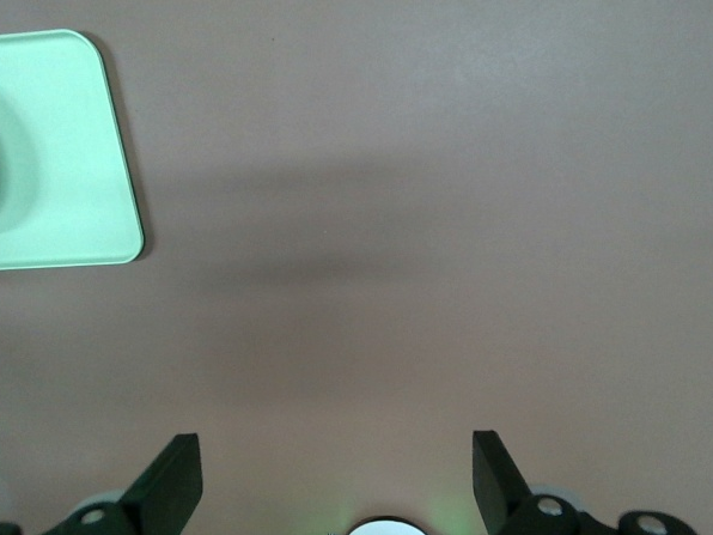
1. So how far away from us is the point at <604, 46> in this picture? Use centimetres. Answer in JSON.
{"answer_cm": 46.0}
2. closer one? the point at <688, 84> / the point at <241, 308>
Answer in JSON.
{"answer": "point at <688, 84>"}
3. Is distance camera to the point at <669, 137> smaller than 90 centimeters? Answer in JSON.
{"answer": true}
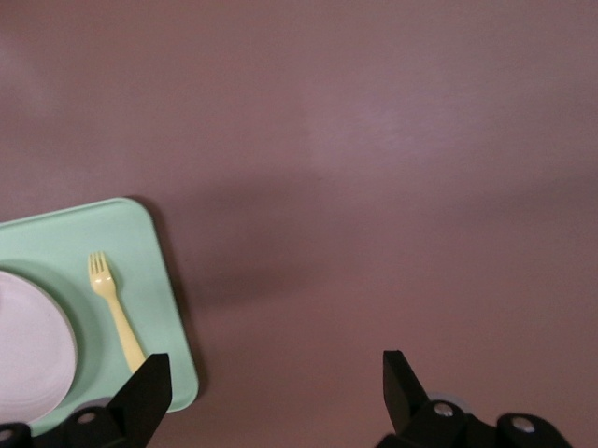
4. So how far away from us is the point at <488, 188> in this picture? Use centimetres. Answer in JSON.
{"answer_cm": 39.2}
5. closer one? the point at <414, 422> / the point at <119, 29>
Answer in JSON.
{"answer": "point at <414, 422>"}
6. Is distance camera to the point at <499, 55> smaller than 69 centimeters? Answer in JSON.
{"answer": true}
